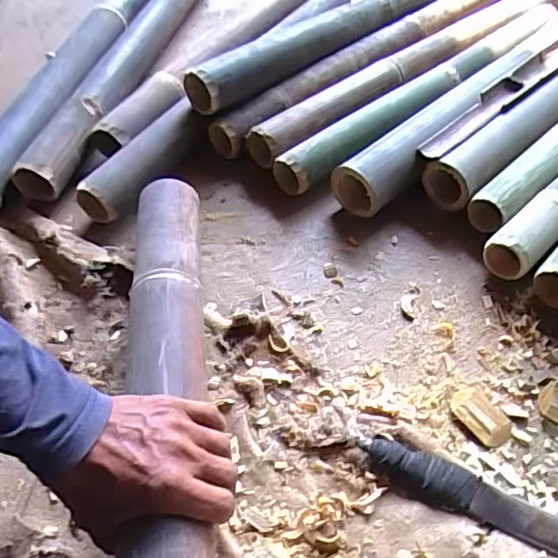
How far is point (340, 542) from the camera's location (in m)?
0.455

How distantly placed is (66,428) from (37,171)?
1.329 feet

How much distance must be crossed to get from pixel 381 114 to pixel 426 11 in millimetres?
331

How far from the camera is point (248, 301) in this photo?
62.7 cm

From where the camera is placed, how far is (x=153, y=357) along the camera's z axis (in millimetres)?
481

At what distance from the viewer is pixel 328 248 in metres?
0.677

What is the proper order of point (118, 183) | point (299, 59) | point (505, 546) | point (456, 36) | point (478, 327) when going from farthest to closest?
point (456, 36) → point (299, 59) → point (118, 183) → point (478, 327) → point (505, 546)

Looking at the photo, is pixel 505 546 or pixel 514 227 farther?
pixel 514 227

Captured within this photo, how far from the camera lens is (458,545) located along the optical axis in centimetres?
44.1

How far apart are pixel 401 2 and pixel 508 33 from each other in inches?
7.40

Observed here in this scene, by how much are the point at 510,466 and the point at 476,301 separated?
20.0 centimetres

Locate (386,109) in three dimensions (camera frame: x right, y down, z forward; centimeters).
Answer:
(15.7, -24.5, 76.9)

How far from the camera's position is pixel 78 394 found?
39.5cm

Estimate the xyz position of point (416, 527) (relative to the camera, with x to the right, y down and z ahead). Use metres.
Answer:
(0.123, 0.222, 0.456)

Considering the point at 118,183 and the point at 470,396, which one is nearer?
the point at 470,396

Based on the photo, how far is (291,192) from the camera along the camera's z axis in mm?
723

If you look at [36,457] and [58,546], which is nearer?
[36,457]

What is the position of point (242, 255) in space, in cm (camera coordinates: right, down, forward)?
(-4.3, -2.9, 67.6)

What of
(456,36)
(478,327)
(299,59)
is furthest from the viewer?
(456,36)

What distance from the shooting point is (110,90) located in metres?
0.810

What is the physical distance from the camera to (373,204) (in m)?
0.672

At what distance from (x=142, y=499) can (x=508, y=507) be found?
0.319 metres

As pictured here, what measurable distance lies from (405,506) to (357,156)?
423 mm
